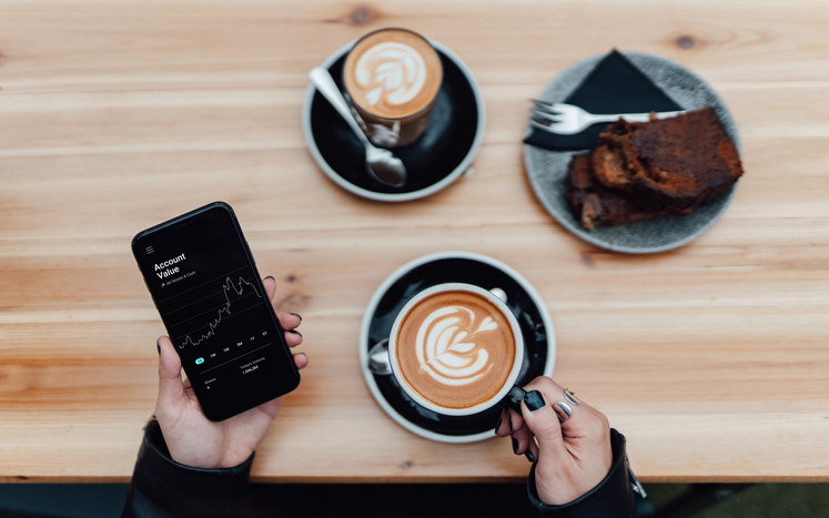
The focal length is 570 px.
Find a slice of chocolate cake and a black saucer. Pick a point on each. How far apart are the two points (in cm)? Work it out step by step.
Slice of chocolate cake: pixel (668, 160), depth ≈ 43.2 cm
Black saucer: pixel (457, 274), depth ≈ 43.6 cm
Difference in the image plane ≈ 18.1 cm
Depth difference = 43.6 - 43.2 = 0.4 cm
Straight-line distance = √(difference in the image plane² + depth difference²) = √(18.1² + 0.4²) = 18.1 cm
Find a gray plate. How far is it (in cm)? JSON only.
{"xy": [559, 161], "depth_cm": 46.1}
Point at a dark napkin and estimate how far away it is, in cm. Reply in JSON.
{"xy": [606, 99], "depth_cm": 46.7}
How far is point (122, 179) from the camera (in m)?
0.475
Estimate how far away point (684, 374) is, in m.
0.449
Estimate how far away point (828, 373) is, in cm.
44.9
